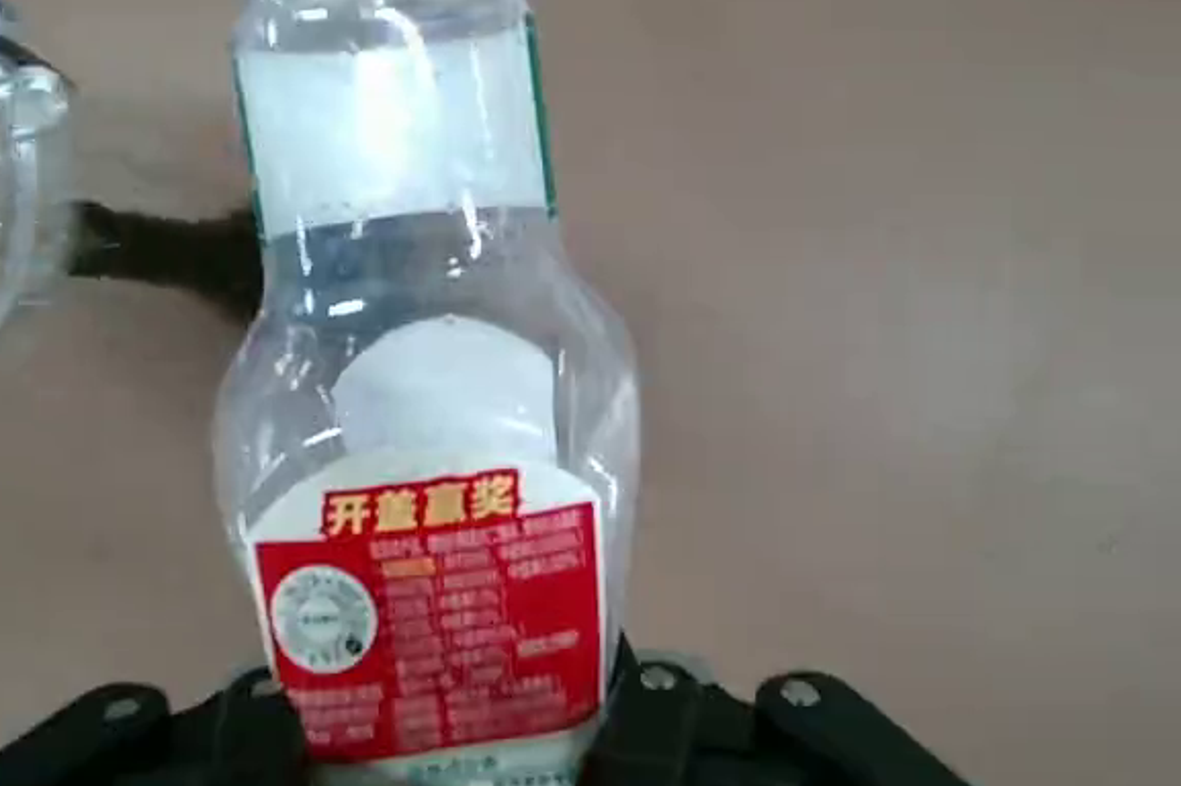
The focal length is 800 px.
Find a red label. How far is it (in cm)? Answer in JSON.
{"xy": [436, 627], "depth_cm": 8.9}
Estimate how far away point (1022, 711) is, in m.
0.512
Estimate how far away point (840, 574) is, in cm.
53.2
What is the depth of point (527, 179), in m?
0.103
